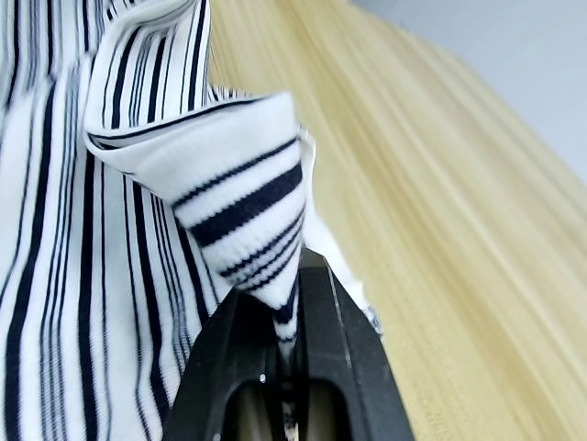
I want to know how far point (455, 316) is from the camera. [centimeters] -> 21.5 centimeters
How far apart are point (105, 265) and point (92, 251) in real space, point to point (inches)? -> 0.4 inches
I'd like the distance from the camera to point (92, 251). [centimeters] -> 13.4 centimeters
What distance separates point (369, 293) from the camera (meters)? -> 0.192 meters
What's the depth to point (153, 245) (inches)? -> 5.7 inches
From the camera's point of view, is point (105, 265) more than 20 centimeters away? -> nope
